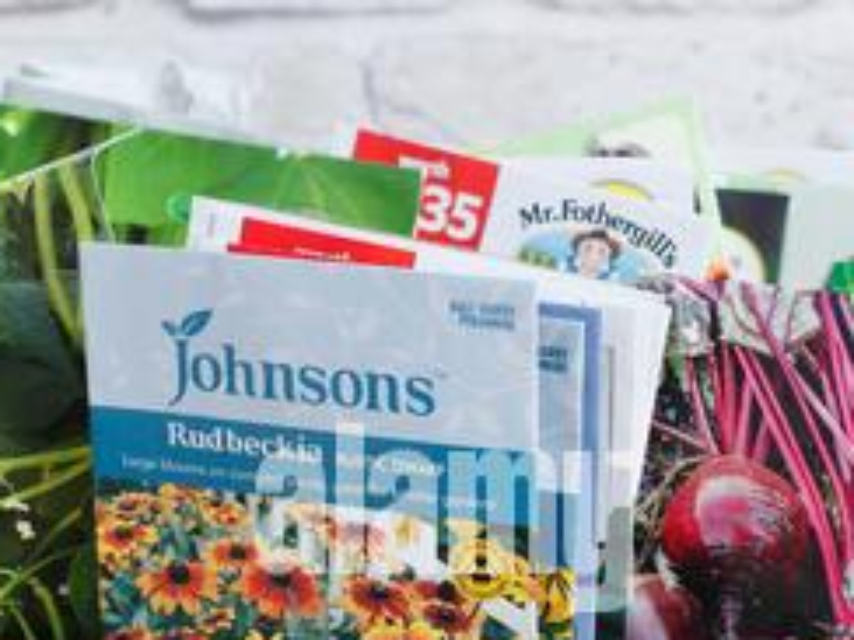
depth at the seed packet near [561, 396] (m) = 1.05
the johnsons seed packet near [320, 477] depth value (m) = 1.07
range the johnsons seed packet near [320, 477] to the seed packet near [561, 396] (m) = 0.07
